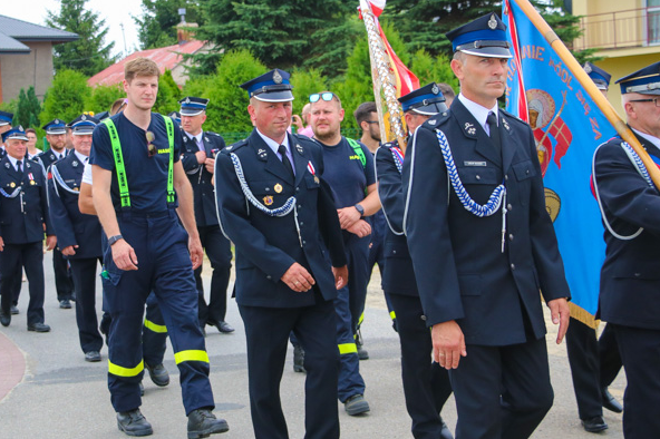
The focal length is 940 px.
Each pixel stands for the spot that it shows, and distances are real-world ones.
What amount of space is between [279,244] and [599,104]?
1904mm

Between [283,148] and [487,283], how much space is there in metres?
1.83

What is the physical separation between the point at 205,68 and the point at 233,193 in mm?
24459

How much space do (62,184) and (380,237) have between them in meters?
3.23

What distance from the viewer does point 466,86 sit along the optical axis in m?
4.25

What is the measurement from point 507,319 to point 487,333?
11 cm

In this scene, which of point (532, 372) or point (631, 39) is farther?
point (631, 39)

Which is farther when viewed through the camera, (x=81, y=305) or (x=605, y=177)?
(x=81, y=305)

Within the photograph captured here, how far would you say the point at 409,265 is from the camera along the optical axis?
19.1 ft

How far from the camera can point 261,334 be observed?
17.3 ft

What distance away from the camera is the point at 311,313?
17.6ft

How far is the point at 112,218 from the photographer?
6.13 metres

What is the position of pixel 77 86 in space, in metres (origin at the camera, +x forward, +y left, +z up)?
(31.87, 8.59, 4.53)

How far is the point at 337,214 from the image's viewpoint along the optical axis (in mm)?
5561

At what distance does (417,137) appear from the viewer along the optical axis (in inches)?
163

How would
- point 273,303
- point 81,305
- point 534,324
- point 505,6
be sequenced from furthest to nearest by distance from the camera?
1. point 81,305
2. point 505,6
3. point 273,303
4. point 534,324

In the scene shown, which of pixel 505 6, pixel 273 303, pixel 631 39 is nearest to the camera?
pixel 273 303

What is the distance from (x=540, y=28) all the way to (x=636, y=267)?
1759 mm

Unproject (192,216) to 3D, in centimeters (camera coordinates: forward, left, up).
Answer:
(679, 99, 2)

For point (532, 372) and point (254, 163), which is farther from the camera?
point (254, 163)

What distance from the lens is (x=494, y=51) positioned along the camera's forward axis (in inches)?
163

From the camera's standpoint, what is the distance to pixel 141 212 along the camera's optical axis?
20.8 feet

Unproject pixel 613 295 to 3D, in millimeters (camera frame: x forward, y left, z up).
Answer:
(4619, -1374, -370)
